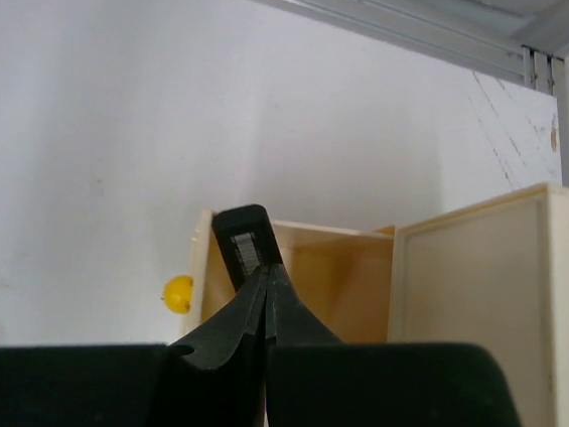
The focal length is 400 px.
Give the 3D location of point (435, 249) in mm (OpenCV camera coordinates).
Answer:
(61, 15, 161)

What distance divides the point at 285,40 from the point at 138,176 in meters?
0.191

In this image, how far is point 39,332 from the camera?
272mm

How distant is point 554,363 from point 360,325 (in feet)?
0.447

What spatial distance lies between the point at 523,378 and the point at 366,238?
3.72 inches

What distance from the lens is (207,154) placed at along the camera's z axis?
13.21 inches

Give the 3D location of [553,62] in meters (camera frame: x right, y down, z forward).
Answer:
(0.356, -0.199, 0.525)

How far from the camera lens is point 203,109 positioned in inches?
13.48

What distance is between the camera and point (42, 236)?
285 mm

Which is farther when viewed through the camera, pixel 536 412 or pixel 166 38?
pixel 166 38

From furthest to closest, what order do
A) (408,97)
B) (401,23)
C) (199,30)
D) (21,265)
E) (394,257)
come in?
1. (401,23)
2. (408,97)
3. (199,30)
4. (21,265)
5. (394,257)

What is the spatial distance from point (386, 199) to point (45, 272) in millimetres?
291

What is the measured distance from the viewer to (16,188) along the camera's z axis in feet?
0.938

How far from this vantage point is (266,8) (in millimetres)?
383

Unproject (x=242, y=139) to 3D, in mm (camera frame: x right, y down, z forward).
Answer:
(-37, -64, 348)

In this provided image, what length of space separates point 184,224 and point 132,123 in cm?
9.2

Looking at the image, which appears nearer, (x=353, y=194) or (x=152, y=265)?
(x=152, y=265)

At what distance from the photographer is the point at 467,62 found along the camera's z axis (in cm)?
46.9

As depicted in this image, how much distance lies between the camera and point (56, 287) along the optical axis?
28.1cm

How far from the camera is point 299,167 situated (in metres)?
0.359

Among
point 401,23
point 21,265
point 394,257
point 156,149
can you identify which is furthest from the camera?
point 401,23

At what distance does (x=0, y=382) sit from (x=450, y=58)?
51.5cm
